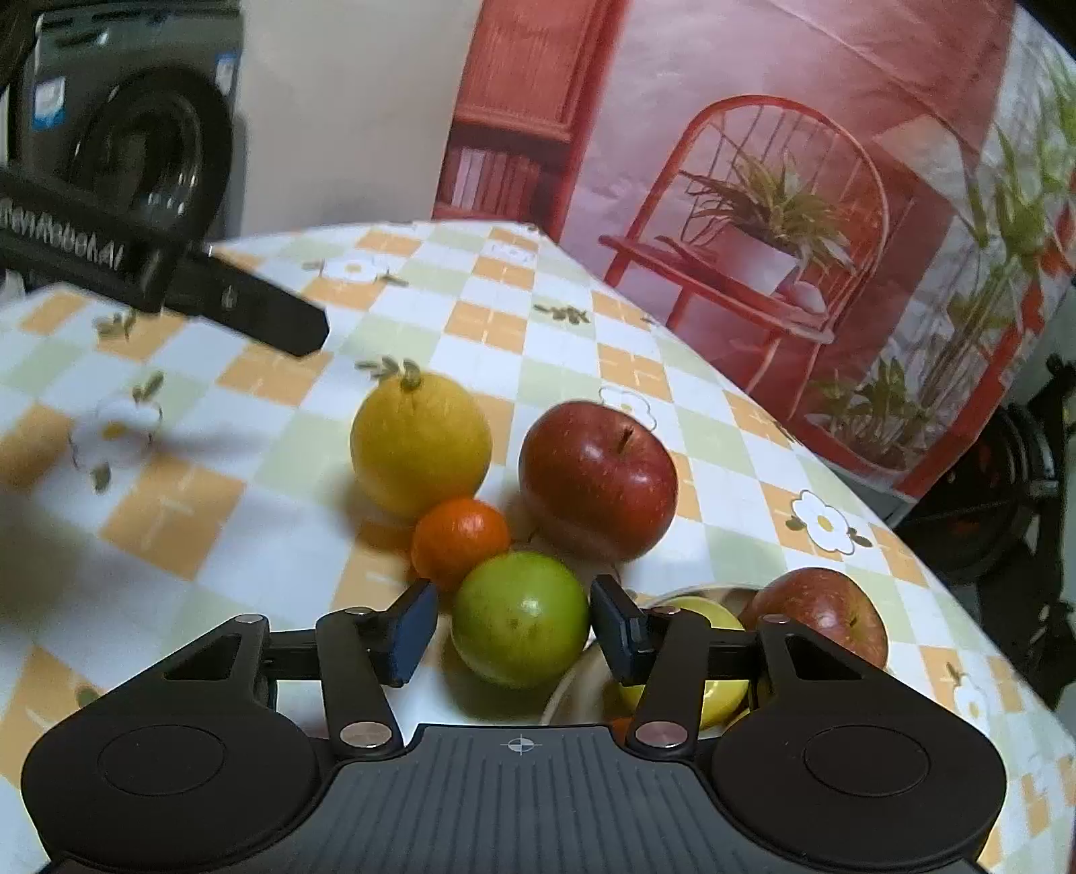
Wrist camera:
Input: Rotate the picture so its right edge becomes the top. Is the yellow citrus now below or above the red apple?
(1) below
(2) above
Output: 1
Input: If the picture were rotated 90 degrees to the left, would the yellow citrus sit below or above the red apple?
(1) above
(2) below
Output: 2
